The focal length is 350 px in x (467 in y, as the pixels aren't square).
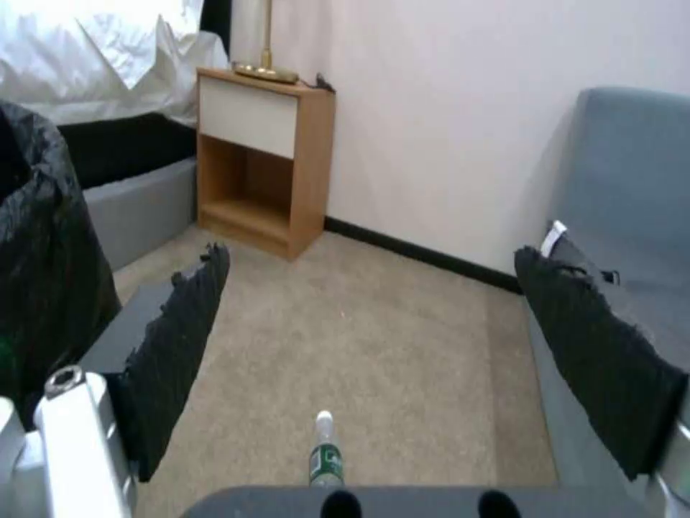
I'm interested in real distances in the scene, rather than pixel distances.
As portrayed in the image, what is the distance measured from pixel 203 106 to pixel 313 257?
54.1 centimetres

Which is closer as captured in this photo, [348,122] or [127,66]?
[127,66]

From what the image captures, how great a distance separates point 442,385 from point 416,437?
17.2 cm

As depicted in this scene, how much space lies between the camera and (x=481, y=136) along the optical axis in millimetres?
1247

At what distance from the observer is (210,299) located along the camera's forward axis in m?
0.11

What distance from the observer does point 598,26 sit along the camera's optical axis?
106.8cm

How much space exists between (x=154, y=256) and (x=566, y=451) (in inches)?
45.65

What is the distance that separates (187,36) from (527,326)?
4.484ft

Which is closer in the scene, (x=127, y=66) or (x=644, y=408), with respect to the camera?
(x=644, y=408)

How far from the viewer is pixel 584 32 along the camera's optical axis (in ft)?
3.55

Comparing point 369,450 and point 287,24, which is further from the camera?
point 287,24

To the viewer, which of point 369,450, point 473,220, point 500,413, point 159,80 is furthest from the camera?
point 473,220

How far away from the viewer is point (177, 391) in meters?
0.09

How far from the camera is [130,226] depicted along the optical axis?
103.2 centimetres

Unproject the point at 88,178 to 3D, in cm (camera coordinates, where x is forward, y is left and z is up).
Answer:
(92.9, 68.9, 16.3)

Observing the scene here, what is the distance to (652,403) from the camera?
0.07m

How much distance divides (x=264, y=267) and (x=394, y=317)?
0.45m

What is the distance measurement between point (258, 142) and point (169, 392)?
115.3cm

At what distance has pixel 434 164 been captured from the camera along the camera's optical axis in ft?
4.34

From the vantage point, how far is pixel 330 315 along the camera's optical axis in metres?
1.02

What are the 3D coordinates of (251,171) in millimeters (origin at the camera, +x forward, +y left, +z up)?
(1535, 417, 290)

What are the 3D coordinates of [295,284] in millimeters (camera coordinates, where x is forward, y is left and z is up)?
(1129, 163, -59)

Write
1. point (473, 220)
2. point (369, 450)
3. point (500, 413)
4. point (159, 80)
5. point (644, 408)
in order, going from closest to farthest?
point (644, 408), point (369, 450), point (500, 413), point (159, 80), point (473, 220)
